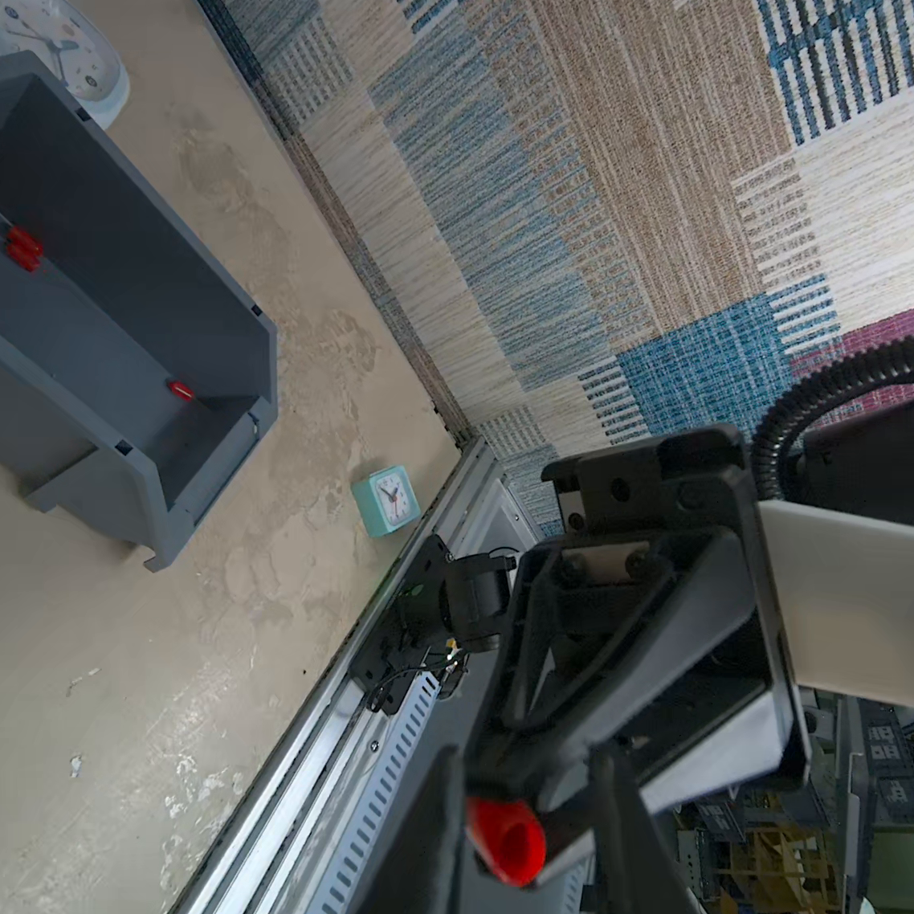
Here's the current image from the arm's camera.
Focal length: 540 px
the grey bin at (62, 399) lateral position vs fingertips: 0.243 meters to the left
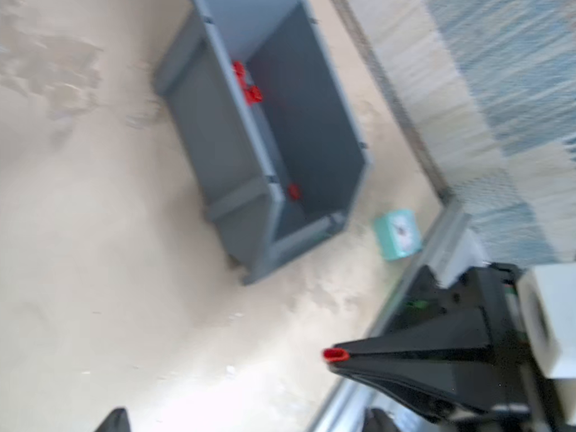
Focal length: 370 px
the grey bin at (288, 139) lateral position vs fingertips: 0.047 meters to the right
